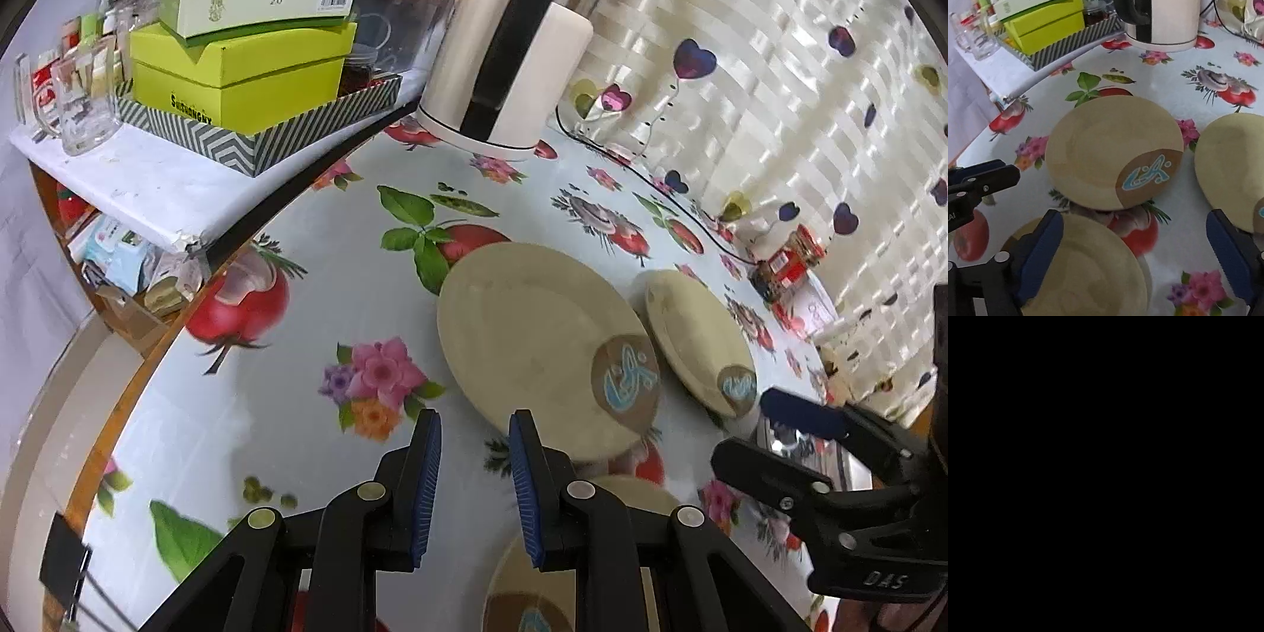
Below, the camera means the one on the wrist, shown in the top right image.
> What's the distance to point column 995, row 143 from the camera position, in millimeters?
Close to 288 millimeters.
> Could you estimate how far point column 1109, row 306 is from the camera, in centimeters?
Somewhere near 15.3 centimeters.
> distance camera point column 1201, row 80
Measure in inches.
11.4 inches.
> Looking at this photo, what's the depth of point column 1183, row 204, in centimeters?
19.7 centimeters from the camera.
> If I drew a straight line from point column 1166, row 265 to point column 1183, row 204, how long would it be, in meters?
Just about 0.061 meters.
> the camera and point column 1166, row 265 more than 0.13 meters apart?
Yes
